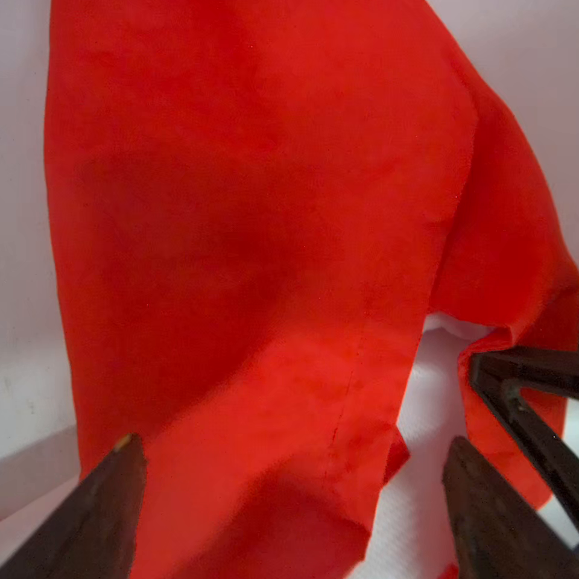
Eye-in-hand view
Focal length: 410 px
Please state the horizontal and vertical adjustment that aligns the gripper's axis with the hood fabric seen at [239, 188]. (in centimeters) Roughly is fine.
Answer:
2 centimetres left; 3 centimetres up
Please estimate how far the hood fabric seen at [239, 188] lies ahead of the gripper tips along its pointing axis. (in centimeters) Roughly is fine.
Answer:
about 8 centimetres
